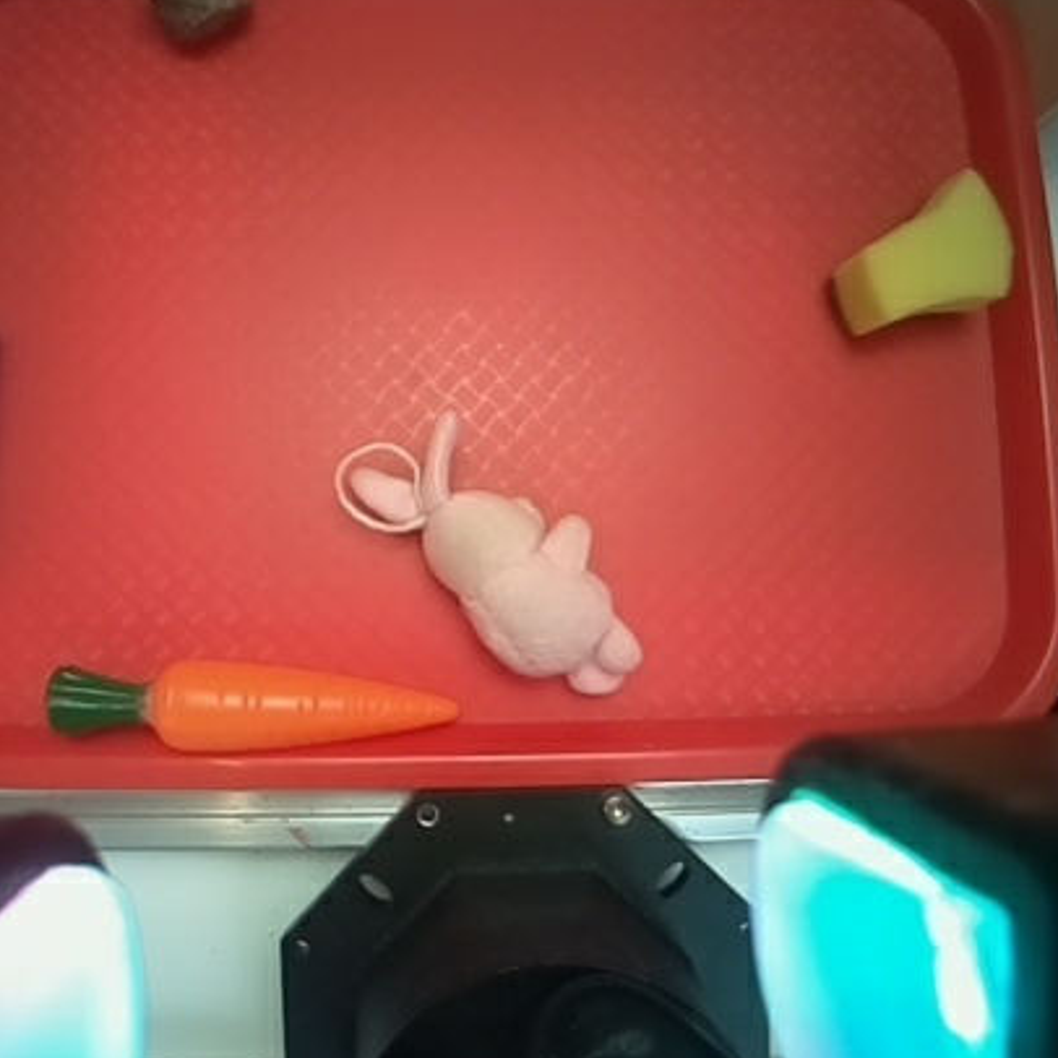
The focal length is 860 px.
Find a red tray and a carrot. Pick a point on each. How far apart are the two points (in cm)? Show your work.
Red tray: pixel (446, 762), depth ~ 26.5 cm
Carrot: pixel (274, 707), depth ~ 26.0 cm
Offset in the image plane ~ 5.5 cm
Depth offset = 26.5 - 26.0 = 0.5 cm
Distance = sqrt(offset in the image plane**2 + depth offset**2) = sqrt(5.5**2 + 0.5**2) = 5.5 cm
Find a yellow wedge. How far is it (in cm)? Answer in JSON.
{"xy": [929, 259], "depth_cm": 27.4}
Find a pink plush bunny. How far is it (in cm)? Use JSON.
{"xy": [525, 574], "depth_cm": 24.9}
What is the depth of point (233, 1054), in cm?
28.0
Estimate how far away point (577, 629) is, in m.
0.251
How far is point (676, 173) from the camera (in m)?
0.296
